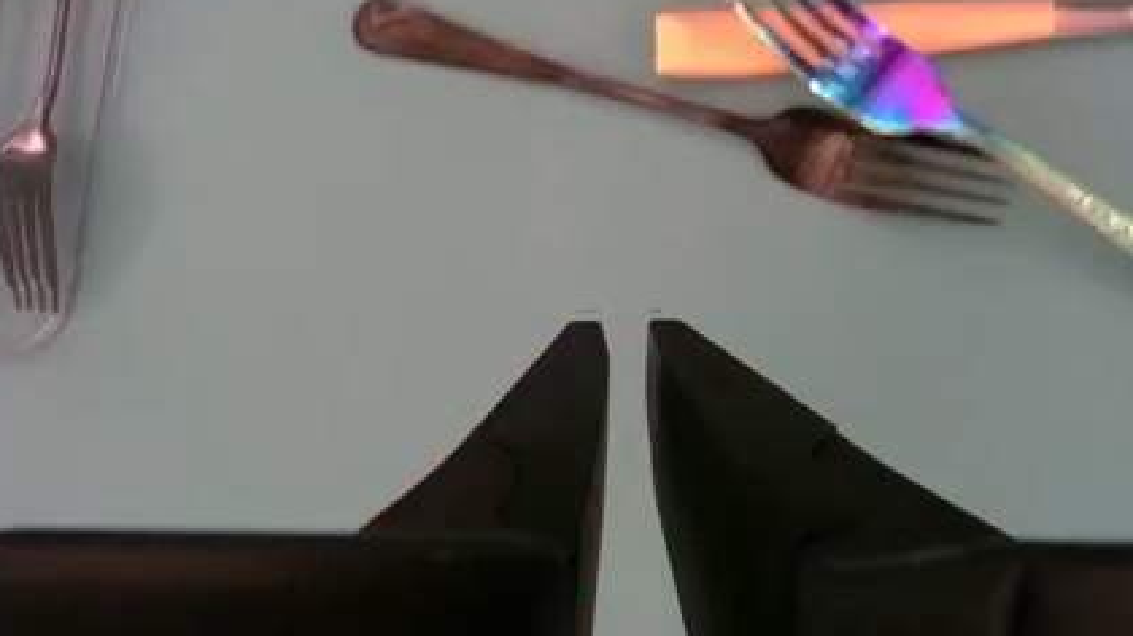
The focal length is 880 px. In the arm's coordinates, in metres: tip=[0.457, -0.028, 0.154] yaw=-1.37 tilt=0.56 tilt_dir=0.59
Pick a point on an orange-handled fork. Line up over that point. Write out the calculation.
Orange-handled fork: pixel (964, 22)
Where the gripper would land: (698, 351)
Gap right in the picture ≈ 0.078 m
Gap up in the picture ≈ 0.090 m
Picture right, in the arm's axes = (cos(yaw), sin(yaw)) = (cos(-1.37), sin(-1.37)) = (0.199, -0.980)
Picture up, in the arm's axes = (-sin(yaw), cos(yaw)) = (0.980, 0.199)
Move = gap right × picture right + gap up × picture up = 0.078 × (0.199, -0.980) + 0.090 × (0.980, 0.199) = (0.104, -0.059) m
New position = tip + move = (0.457, -0.028) + (0.104, -0.059) = (0.561, -0.087) m
Length of the move = √(0.104² + (-0.059)²) = 0.120 m
Lined up before the move (within 0.02 m)? 0.120 ≥ 0.02, so no
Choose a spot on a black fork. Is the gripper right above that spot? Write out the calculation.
Black fork: pixel (667, 101)
Where the gripper would land: (698, 351)
Gap right in the picture ≈ -0.006 m
Gap up in the picture ≈ 0.077 m
Picture right, in the arm's axes = (cos(yaw), sin(yaw)) = (cos(-1.37), sin(-1.37)) = (0.199, -0.980)
Picture up, in the arm's axes = (-sin(yaw), cos(yaw)) = (0.980, 0.199)
Move = gap right × picture right + gap up × picture up = -0.006 × (0.199, -0.980) + 0.077 × (0.980, 0.199) = (0.074, 0.021) m
New position = tip + move = (0.457, -0.028) + (0.074, 0.021) = (0.531, -0.007) m
Length of the move = √(0.074² + 0.021²) = 0.077 m
Lined up (within 0.02 m)? 0.077 ≥ 0.02, so no
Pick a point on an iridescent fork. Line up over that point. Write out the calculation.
Iridescent fork: pixel (1072, 195)
Where the gripper would land: (698, 351)
Gap right in the picture ≈ 0.103 m
Gap up in the picture ≈ 0.042 m
Picture right, in the arm's axes = (cos(yaw), sin(yaw)) = (cos(-1.37), sin(-1.37)) = (0.199, -0.980)
Picture up, in the arm's axes = (-sin(yaw), cos(yaw)) = (0.980, 0.199)
Move = gap right × picture right + gap up × picture up = 0.103 × (0.199, -0.980) + 0.042 × (0.980, 0.199) = (0.062, -0.093) m
New position = tip + move = (0.457, -0.028) + (0.062, -0.093) = (0.519, -0.121) m
Length of the move = √(0.062² + (-0.093)²) = 0.112 m
Lined up before the move (within 0.02 m)? 0.112 ≥ 0.02, so no
